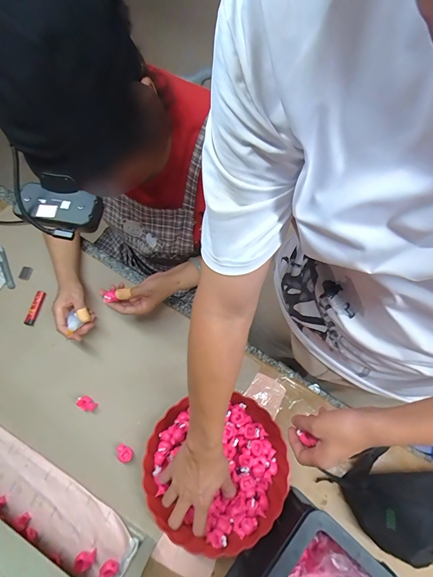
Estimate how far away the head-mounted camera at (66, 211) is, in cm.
37.7
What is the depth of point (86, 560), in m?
0.490
